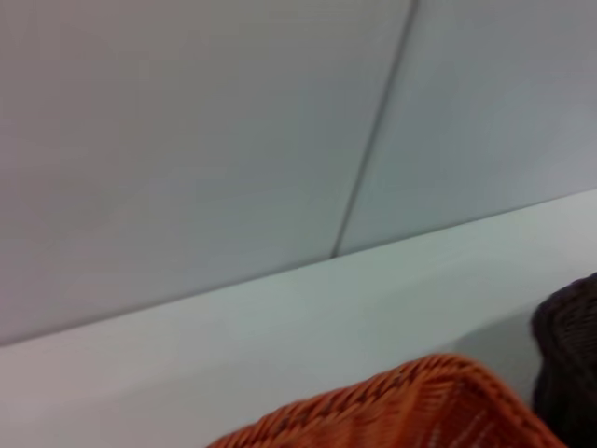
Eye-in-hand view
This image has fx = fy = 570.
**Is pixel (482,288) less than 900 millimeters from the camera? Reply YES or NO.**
YES

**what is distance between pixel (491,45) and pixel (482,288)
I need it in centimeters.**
Best guess: 22.6 centimeters.

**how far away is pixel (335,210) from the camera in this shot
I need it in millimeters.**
Estimated at 490 millimeters.

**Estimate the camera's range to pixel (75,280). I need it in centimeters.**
Depth: 39.1 centimeters.

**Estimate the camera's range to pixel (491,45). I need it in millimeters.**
449 millimeters.

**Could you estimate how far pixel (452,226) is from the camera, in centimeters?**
It's 62.0 centimeters away.

